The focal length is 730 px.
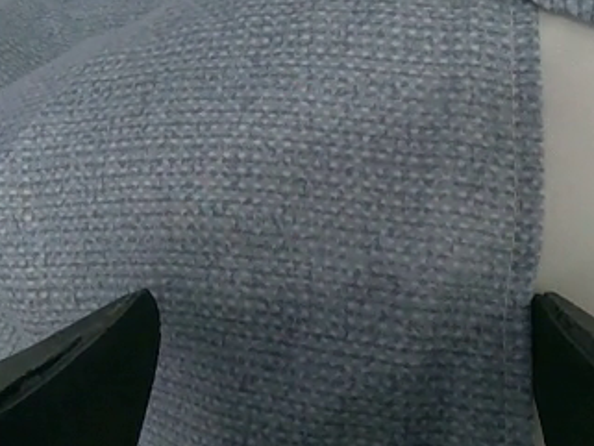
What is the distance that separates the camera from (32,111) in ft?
0.59

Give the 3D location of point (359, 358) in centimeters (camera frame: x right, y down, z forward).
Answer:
(1.3, 2.7, 14.8)

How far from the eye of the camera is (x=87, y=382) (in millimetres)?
116

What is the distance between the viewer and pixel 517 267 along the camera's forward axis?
14.5 cm

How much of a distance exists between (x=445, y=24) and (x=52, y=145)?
9.2 cm

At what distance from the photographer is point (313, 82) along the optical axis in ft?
0.49

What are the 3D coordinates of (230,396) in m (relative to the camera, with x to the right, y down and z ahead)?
(-0.014, 0.037, 0.155)

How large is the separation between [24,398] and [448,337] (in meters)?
0.08

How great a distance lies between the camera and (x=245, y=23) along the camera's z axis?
0.16 meters

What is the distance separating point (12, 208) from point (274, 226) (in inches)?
2.52

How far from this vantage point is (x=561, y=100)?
0.15 metres

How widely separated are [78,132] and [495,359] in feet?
0.34

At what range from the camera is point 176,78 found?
164 mm

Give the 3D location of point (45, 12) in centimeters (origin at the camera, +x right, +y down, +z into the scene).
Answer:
(-9.0, -7.6, 27.1)

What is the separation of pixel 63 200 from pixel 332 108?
0.209ft

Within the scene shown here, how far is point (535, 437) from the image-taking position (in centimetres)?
14.6

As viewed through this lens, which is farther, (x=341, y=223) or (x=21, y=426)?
(x=341, y=223)

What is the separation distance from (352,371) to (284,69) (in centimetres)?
6.4

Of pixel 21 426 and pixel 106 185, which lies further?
pixel 106 185

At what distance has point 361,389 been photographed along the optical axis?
5.84 inches
